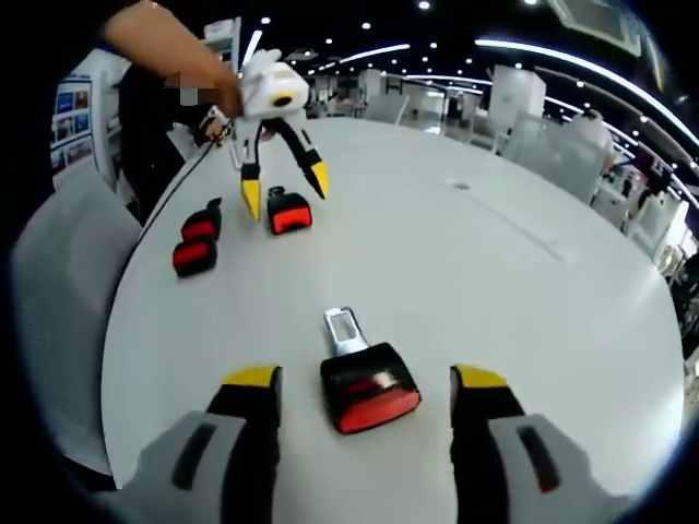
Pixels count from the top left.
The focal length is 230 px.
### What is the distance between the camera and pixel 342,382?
around 107 millimeters

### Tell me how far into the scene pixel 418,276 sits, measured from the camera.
around 217 millimeters

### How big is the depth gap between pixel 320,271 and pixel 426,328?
around 46 millimeters

